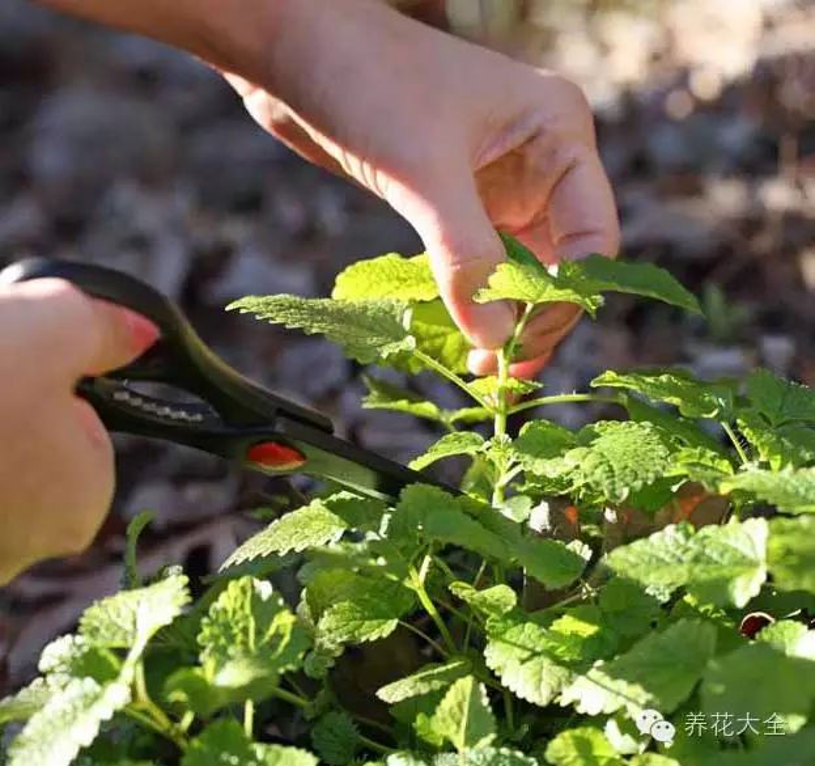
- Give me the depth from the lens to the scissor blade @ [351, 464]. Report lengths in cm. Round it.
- ~66 cm
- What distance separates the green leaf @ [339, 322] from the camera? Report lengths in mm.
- ~668 mm
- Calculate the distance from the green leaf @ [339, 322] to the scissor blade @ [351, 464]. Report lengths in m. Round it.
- ~0.04 m
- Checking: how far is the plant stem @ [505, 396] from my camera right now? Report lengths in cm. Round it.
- ~67 cm
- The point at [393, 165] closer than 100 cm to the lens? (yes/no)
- Yes
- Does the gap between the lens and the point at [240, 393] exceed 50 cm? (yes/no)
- Yes
